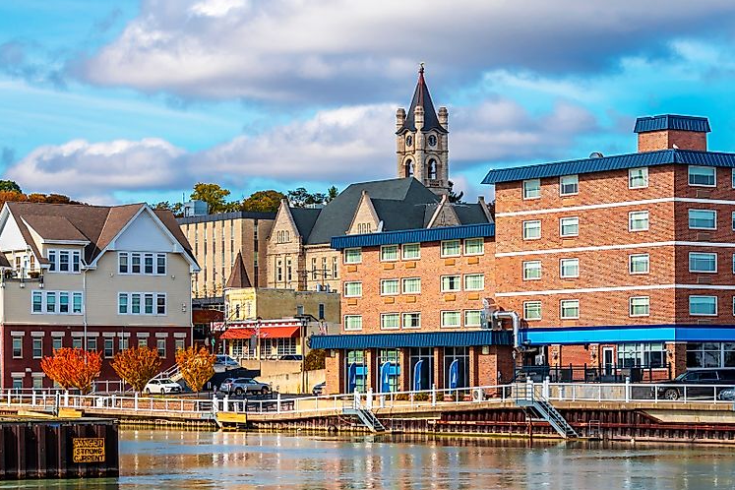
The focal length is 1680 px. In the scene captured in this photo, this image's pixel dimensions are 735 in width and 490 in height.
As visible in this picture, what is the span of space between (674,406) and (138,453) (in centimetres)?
2487

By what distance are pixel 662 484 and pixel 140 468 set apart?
68.5 ft

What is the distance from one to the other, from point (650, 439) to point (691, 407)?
8.12ft

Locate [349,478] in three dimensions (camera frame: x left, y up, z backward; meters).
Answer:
(0.62, -8.20, -58.95)

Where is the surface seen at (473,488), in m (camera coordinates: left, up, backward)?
(-3.42, -7.83, -53.91)

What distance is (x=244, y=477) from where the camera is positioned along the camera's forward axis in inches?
2349

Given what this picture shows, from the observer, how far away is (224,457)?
7316cm

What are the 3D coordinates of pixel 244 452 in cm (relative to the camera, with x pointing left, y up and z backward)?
(561, -946, -7695)

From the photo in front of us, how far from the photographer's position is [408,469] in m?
63.5

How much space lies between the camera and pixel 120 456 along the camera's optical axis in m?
75.1

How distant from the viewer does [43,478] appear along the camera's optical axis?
5319 cm

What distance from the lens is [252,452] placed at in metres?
77.0

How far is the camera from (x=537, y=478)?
5791 centimetres

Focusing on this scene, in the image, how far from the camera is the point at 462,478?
58.6 metres

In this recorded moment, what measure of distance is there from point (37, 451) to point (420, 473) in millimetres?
14757

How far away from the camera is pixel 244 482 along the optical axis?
5720 centimetres
